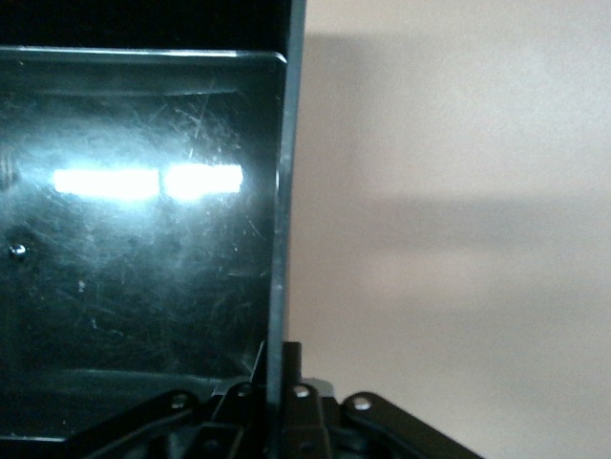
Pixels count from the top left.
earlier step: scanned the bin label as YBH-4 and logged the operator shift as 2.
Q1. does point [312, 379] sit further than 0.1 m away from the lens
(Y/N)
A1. Y

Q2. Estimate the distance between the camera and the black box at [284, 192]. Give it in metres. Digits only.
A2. 0.108

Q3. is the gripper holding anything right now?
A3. it doesn't seem to be gripping anything, though its fingers are right by the edge of the dark container.

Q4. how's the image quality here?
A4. a bit soft and grainy, with bright glare

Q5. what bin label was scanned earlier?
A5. the bin label scanned earlier was YBH-4.

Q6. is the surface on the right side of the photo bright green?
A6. no, it's a pale beige or off-white colour.

